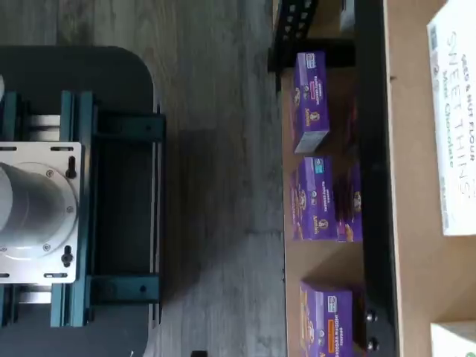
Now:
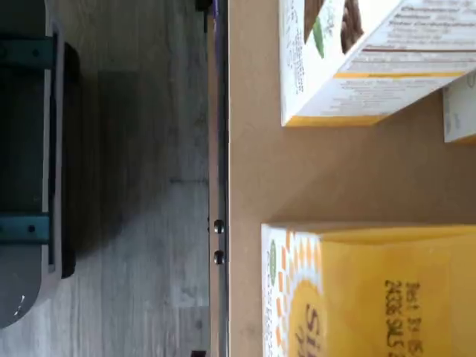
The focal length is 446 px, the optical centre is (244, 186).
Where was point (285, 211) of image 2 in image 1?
[450, 312]
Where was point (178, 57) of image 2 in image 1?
[251, 115]
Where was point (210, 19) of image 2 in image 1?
[283, 81]
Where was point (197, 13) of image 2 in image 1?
[269, 75]
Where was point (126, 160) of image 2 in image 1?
[204, 212]
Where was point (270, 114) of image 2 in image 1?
[432, 225]
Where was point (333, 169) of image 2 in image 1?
out of view
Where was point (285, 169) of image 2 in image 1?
[449, 274]
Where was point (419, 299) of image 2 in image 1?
out of view
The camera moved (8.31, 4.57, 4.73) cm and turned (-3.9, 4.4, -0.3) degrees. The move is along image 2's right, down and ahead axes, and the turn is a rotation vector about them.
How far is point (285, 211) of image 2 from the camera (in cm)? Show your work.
Same point in image 1: (450, 312)
Lens distortion: small
Corrected for the turn = (450, 312) rotated by (3.9, -4.4, 0.3) degrees = (406, 277)
Disparity in x = 406 − 285 = 121 px
Pixels from centre = 406 − 244 = 162 px
Depth = (focal length × move right − pixels from centre × move ahead) ÷ disparity = (446 × 8.31 − 162 × 4.73) ÷ 121 = (3706.26 − 766.26) ÷ 121 = 2940 ÷ 121 = 24.3 cm
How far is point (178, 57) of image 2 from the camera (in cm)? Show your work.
Same point in image 1: (251, 115)
Lens distortion: small
Corrected for the turn = (251, 115) rotated by (3.9, -4.4, 0.3) degrees = (217, 83)
Disparity in x = 217 − 178 = 39 px
Pixels from centre = 217 − 244 = -27 px
Depth = (focal length × move right − pixels from centre × move ahead) ÷ disparity = (446 × 8.31 − (-27) × 4.73) ÷ 39 = (3706.26 − (-127.71)) ÷ 39 = 3833.97 ÷ 39 = 98.3 cm
